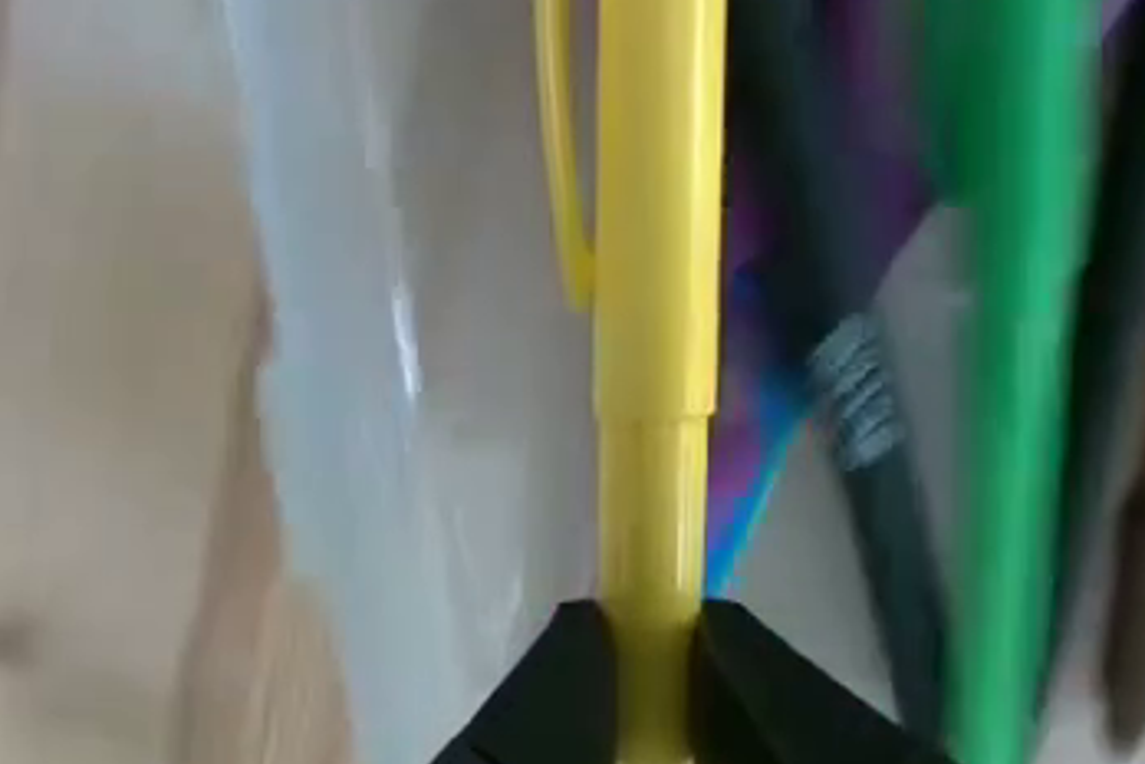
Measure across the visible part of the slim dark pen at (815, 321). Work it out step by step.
Real size ≈ 1.2 cm
Opposite edges: (773, 329), (873, 311)
Apparent size = √((873 - 773)² + (329 - 311)²) = 102 px
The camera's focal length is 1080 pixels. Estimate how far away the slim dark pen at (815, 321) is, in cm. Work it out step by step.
Distance = focal length × real size / apparent size = 1080 × 1.2 / 102 = 12.7 cm
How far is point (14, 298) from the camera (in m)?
0.129
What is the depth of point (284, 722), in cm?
15.5
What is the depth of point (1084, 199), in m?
0.139
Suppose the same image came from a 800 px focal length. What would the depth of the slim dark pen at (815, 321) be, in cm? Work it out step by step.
Distance = focal length × real size / apparent size = 800 × 1.2 / 102 = 9.4 cm
